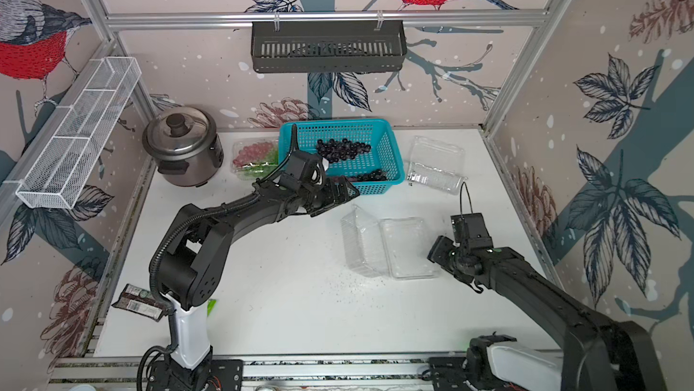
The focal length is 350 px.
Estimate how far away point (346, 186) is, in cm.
83.7
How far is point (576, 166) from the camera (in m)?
0.83
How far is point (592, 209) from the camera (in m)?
0.80
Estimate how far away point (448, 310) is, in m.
0.82
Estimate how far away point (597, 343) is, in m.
0.41
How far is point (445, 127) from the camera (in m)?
1.27
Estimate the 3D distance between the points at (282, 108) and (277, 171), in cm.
50.3
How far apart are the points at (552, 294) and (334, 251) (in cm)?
52.6
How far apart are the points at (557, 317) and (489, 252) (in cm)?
17.5
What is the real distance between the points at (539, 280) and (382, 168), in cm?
58.5
